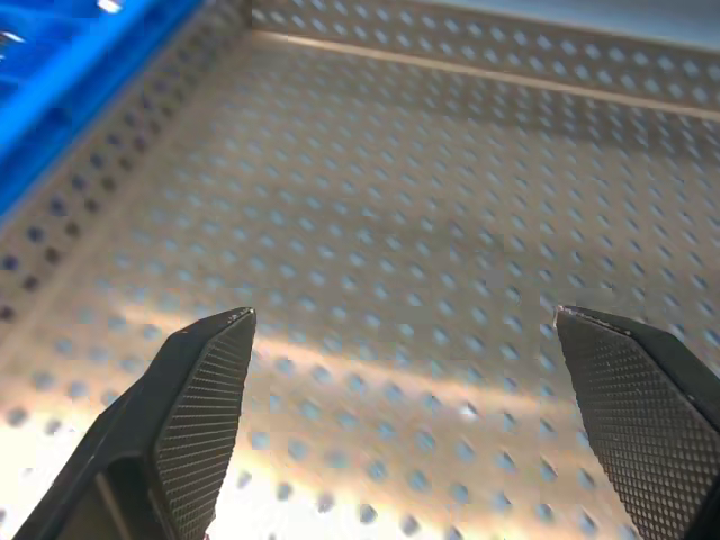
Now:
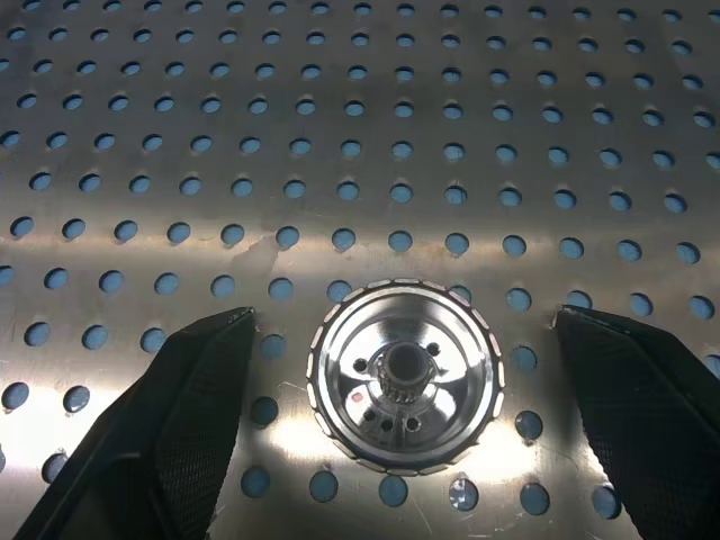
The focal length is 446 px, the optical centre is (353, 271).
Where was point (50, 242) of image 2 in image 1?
hidden
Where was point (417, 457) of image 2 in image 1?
out of view
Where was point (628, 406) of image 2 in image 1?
on the gripper
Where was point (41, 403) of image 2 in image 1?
out of view
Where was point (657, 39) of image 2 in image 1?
hidden
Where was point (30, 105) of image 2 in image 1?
hidden
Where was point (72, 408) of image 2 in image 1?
out of view
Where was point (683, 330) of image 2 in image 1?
out of view
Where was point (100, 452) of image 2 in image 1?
on the gripper
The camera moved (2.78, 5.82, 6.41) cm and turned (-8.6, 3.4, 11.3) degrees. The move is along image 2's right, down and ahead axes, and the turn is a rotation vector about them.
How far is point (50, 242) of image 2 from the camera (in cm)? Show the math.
Same point in image 1: hidden, so can't triangulate
Depth by eye: about 11.9 cm
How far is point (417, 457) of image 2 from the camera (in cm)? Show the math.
Same point in image 1: out of view, so can't triangulate
Depth by eye: about 9.4 cm
